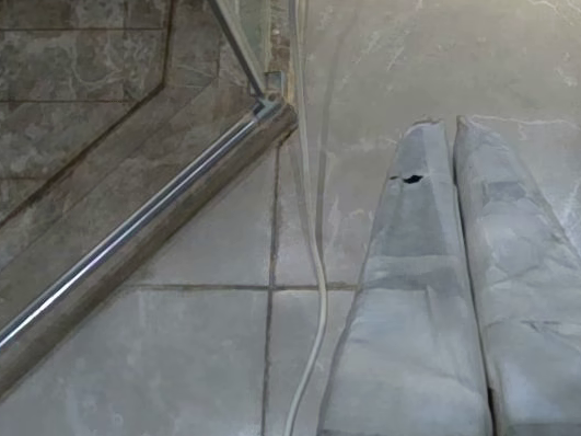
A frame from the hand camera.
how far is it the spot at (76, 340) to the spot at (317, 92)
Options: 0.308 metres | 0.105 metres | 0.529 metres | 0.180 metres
0.308 metres
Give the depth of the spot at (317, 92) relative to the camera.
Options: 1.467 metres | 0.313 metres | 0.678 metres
0.678 metres
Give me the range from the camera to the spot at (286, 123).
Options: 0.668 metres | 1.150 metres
0.668 metres
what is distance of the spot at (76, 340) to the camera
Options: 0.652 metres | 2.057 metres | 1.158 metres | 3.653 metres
0.652 metres
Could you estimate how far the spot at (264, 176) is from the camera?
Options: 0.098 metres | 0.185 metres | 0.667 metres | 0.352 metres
0.667 metres
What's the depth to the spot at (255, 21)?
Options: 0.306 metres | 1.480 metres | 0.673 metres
0.673 metres
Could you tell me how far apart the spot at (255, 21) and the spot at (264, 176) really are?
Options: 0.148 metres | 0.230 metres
0.148 metres
